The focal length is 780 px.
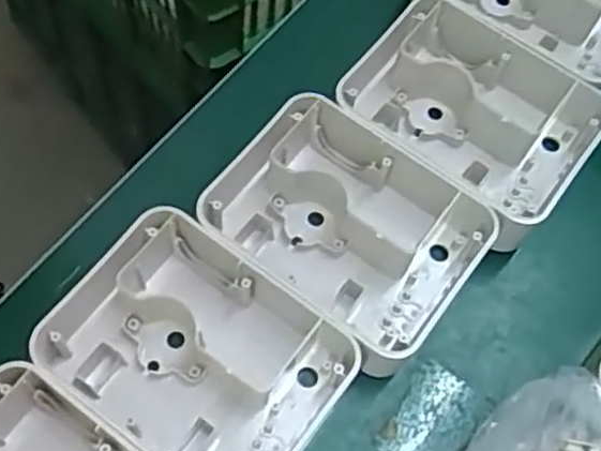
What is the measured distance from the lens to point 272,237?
41.8 cm

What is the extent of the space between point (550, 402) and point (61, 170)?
116.1 cm

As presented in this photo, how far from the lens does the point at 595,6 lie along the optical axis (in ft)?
1.533

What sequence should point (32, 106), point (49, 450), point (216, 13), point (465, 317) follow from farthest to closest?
1. point (32, 106)
2. point (216, 13)
3. point (465, 317)
4. point (49, 450)

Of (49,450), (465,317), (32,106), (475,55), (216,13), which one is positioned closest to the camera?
(49,450)

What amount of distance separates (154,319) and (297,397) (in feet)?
0.266

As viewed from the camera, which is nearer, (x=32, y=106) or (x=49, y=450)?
(x=49, y=450)

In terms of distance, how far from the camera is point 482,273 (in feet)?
1.402

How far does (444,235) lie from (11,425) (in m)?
0.237

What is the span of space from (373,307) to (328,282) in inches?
1.06

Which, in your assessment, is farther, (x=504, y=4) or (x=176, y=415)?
(x=504, y=4)

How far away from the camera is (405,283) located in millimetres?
411

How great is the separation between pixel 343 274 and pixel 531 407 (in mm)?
117

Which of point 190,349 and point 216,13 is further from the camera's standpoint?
point 216,13

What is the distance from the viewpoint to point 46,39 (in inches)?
47.32

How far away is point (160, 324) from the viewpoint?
39.2cm

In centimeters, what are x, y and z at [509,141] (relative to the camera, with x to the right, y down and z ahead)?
(11.5, -4.6, 43.8)

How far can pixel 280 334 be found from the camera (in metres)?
0.384

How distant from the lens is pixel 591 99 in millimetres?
435

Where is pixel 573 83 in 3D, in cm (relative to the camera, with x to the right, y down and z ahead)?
(14.9, -7.8, 43.4)

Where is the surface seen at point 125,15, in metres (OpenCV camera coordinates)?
(-0.186, -0.224, 0.833)

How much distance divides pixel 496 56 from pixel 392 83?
0.060 meters

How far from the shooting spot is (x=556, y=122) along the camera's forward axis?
0.452 meters
